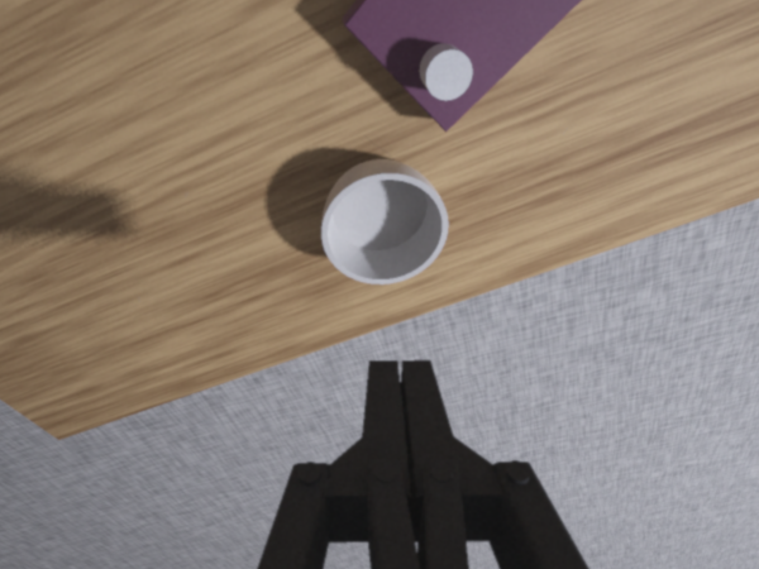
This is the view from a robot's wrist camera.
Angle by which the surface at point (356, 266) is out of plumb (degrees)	4°
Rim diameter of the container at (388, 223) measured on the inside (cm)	4.5 centimeters
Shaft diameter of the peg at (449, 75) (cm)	1.4 centimeters
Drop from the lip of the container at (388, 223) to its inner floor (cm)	1.9 centimeters
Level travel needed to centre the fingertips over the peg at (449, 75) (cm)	6.8 centimeters
